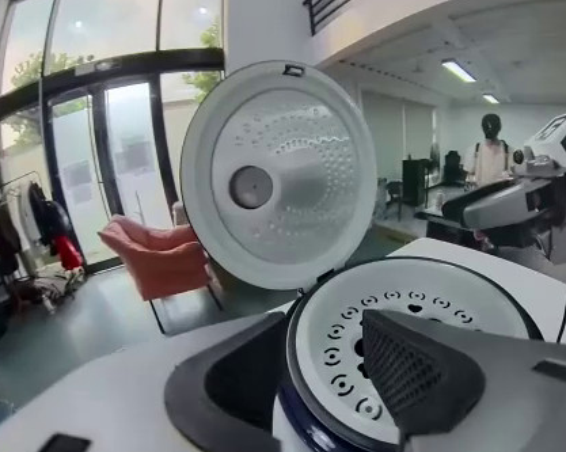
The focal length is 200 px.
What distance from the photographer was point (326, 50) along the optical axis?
2282mm

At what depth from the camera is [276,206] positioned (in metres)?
0.247

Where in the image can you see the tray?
(439, 315)

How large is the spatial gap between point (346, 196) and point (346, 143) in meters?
0.075

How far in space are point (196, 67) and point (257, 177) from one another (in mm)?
3114

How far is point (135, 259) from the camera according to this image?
1238mm

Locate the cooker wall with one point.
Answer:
[329, 447]

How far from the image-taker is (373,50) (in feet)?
6.790

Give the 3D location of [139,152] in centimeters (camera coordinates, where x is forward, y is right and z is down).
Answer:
(230.9, -183.8, -87.5)

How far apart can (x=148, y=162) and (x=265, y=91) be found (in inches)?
112.14

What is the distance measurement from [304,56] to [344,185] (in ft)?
11.281

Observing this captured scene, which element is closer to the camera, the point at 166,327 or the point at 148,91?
the point at 166,327

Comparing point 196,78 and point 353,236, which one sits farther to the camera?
point 196,78

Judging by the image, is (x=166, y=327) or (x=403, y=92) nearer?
(x=166, y=327)

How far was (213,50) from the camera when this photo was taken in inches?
88.70

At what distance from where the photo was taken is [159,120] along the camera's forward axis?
229.0 cm

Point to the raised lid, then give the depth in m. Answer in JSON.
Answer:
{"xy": [278, 178], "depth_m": 0.241}

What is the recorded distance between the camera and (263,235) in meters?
0.244

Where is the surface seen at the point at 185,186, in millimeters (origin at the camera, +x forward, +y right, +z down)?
(190, -94, -36)

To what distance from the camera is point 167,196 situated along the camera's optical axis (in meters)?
2.570
